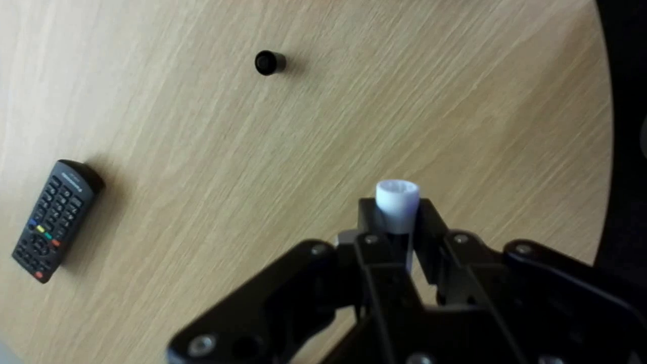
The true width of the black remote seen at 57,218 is 0.052 m.
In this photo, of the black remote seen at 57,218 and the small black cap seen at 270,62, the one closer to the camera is the small black cap.
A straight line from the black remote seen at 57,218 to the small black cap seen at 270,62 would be 0.286 m long.
